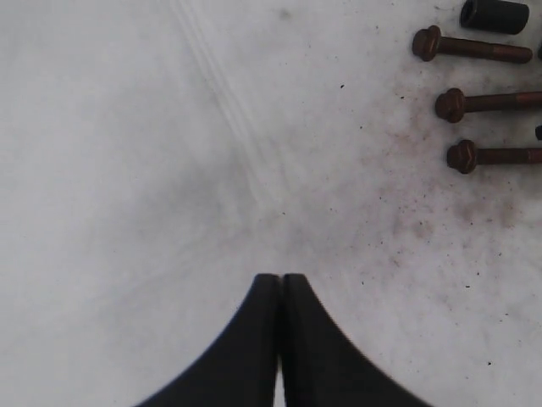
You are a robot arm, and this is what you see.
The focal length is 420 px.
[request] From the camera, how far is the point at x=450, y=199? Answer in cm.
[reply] 25.8cm
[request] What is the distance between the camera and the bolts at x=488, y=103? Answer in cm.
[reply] 24.9cm
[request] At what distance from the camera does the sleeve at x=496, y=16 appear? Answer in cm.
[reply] 24.6cm
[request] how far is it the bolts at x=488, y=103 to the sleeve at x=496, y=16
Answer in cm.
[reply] 5.0cm
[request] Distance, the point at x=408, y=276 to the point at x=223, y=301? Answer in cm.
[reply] 11.3cm
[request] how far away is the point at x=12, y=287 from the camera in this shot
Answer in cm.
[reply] 23.6cm
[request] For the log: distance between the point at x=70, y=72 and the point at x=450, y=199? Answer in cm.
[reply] 23.5cm
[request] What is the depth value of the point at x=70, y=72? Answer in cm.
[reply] 23.8cm
